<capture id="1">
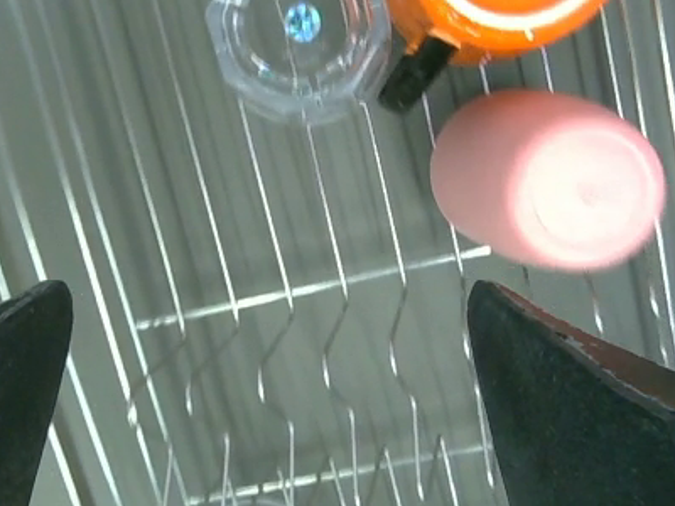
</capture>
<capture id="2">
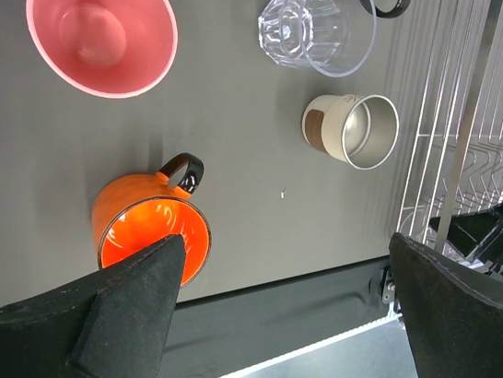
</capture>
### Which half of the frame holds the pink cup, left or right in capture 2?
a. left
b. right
a

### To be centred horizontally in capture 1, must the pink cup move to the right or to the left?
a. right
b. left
b

